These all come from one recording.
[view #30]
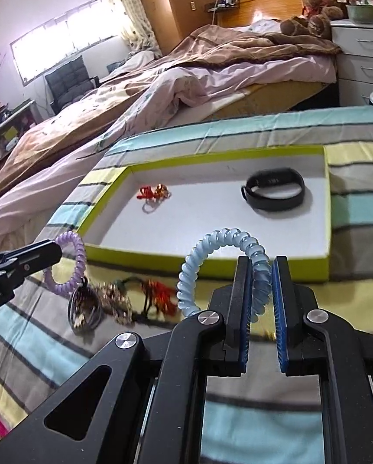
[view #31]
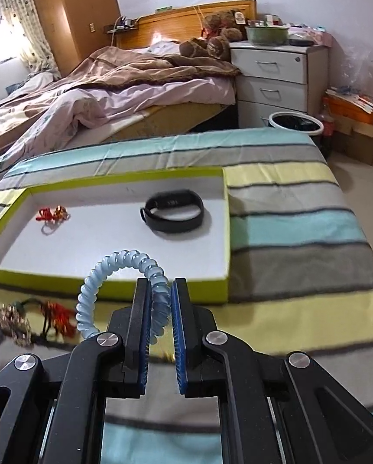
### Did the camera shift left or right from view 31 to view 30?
left

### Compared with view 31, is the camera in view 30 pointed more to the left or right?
left

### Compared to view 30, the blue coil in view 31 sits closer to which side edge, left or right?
left

